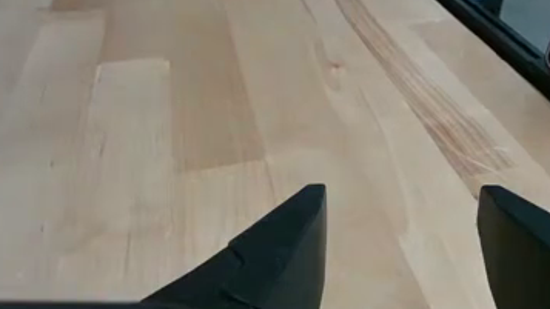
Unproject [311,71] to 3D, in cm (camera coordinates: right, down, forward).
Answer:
(3.2, -7.1, 42.1)

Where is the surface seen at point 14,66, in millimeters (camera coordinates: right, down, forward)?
(-199, -69, 415)

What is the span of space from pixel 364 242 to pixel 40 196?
17.8 centimetres

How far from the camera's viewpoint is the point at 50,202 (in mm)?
291

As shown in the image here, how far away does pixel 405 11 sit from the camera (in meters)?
0.491

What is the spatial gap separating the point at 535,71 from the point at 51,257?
0.337m

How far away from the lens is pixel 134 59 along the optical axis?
43.1 centimetres

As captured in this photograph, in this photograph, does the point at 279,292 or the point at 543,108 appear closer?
the point at 279,292

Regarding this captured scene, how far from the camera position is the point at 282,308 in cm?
7.0

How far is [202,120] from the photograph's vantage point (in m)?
0.357

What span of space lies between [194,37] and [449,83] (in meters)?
0.234

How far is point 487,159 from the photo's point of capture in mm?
301

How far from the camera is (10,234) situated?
0.272 meters

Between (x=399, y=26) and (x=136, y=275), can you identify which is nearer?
(x=136, y=275)

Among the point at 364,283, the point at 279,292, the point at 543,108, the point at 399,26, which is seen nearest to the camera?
the point at 279,292

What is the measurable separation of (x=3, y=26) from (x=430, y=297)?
1.436 ft

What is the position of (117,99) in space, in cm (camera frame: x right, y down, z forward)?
(-11.1, -4.1, 37.8)

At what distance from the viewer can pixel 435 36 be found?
441 mm

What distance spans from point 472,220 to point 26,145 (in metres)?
0.272

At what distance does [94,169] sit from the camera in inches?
12.33

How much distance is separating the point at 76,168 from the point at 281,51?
20.7cm

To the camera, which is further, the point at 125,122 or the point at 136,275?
the point at 125,122

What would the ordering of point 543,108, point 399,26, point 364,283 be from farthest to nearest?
point 399,26 > point 543,108 > point 364,283
